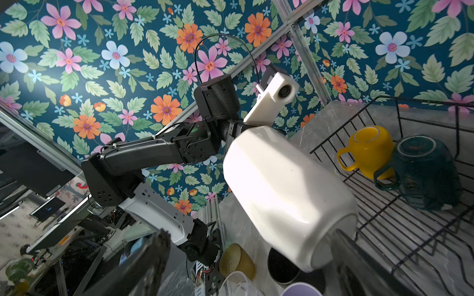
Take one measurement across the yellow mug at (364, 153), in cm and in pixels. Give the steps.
True span ≈ 12.8 cm
Edge pixels: (349, 171), (386, 130)
Span in the image = √((386 - 349)² + (171 - 130)²) = 55 px
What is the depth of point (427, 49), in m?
0.41
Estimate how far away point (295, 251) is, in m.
0.11
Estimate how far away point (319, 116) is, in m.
0.78
